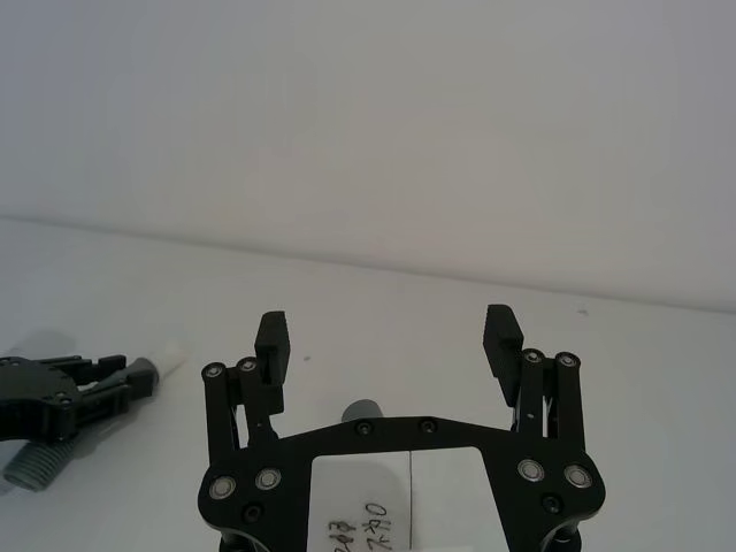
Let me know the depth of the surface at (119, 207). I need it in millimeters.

521 mm

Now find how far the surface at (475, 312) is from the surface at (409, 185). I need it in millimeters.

137 mm

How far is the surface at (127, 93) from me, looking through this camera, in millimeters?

441 mm

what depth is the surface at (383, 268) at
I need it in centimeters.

49.3 cm

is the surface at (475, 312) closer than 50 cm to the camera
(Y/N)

Y

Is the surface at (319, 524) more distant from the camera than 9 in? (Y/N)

N

